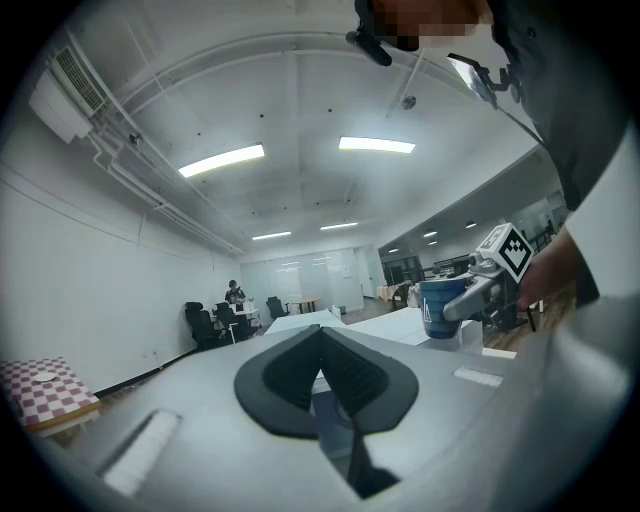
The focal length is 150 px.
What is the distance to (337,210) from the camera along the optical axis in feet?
18.85

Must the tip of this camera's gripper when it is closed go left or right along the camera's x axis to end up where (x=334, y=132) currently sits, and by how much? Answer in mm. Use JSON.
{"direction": "right", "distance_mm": 267}

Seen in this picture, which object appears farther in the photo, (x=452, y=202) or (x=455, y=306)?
(x=452, y=202)

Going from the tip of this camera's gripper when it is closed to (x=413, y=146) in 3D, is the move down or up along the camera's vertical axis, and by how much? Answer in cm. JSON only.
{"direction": "up", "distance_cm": 177.3}

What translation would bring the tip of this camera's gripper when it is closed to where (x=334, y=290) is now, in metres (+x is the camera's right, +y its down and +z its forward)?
(0.540, 1.330, 5.593)

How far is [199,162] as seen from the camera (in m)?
1.49

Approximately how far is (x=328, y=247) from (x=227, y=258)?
3.90 meters

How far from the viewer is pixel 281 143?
250.8 cm

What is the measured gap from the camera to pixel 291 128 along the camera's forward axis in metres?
2.22

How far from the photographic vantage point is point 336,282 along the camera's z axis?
5.77 metres

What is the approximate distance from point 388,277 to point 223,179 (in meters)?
5.09

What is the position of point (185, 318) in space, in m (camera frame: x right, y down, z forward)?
(-2.991, 1.422, 2.544)

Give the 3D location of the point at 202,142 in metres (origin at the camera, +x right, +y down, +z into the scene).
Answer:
(-2.105, -2.012, 1.912)

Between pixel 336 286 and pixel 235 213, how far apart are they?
449.3 centimetres

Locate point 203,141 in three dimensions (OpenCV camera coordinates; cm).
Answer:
(-207.7, -202.0, 190.3)

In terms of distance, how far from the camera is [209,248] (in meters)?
4.05

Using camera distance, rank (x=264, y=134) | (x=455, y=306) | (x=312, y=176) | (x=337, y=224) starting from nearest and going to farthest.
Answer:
1. (x=455, y=306)
2. (x=264, y=134)
3. (x=312, y=176)
4. (x=337, y=224)

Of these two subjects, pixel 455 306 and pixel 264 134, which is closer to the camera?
pixel 455 306

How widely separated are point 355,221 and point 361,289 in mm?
2741

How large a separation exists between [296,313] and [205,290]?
2901 mm

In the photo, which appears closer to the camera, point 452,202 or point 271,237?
point 452,202

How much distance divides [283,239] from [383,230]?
402.7 centimetres

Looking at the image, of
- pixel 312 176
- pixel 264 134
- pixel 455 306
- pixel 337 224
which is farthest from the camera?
pixel 337 224

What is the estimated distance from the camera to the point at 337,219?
241.02 inches

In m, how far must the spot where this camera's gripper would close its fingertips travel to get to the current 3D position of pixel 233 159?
2.32

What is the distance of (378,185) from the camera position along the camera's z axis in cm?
441.6

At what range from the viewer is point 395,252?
18.363ft
